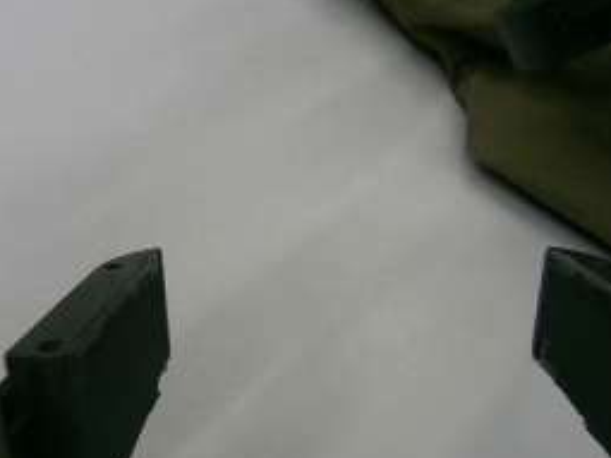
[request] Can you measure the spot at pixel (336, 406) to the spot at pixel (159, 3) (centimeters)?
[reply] Roughly 20.0 centimeters.
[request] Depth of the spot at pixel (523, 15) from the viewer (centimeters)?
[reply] Close to 16.1 centimeters.
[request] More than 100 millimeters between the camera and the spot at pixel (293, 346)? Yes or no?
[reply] Yes.
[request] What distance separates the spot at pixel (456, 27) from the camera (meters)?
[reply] 0.249 meters or so.
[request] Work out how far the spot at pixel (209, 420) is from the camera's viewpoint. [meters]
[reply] The spot at pixel (209, 420) sits about 0.164 meters away.
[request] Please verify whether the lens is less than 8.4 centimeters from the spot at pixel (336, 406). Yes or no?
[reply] No.
